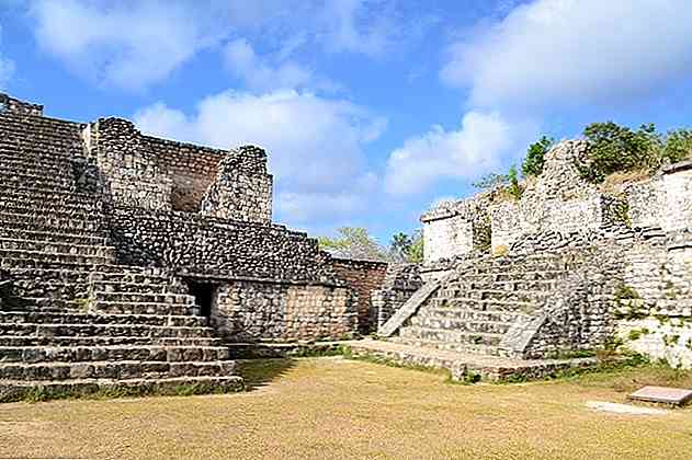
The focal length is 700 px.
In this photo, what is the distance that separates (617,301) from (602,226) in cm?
686

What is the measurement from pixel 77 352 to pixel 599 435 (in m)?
5.59

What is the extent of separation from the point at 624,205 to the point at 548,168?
306 centimetres

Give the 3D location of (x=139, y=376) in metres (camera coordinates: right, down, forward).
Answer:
(-2.37, 1.68, 8.02)

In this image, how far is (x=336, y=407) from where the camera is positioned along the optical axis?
24.1 ft

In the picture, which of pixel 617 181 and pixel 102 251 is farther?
pixel 617 181

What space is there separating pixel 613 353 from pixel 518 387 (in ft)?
9.40

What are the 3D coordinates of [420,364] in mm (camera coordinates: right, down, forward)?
(1186, 2137, 11109)

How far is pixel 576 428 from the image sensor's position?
6.50 meters

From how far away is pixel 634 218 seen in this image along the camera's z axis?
59.7 feet

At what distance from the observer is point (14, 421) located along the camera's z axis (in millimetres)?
6160

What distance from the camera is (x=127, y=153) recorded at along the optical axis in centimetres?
1864

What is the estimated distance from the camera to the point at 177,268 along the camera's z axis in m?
13.5

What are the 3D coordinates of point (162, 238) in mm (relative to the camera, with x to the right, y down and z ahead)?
(-3669, 165, 13992)

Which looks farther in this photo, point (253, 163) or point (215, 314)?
point (253, 163)

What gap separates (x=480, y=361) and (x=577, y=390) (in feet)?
4.84

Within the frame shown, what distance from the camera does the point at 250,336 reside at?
13734 mm

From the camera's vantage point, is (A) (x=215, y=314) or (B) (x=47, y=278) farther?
(A) (x=215, y=314)

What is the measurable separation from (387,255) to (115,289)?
30.6m

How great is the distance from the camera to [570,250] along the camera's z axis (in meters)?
14.0

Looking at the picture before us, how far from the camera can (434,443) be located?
5754 mm

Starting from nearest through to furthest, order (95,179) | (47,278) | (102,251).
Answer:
(47,278) < (102,251) < (95,179)

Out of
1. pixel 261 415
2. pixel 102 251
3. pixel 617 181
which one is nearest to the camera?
pixel 261 415
